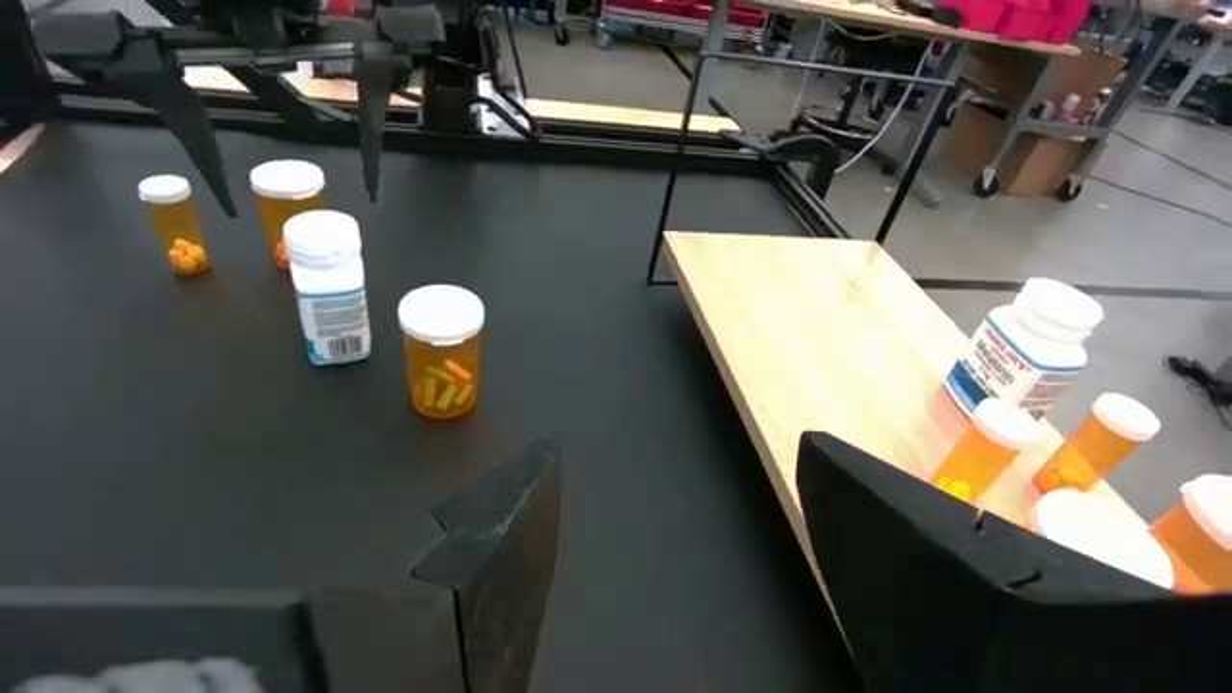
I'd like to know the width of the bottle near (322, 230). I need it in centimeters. 3.8
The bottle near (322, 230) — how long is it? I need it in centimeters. 9.0
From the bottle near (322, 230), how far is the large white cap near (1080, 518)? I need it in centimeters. 37.9
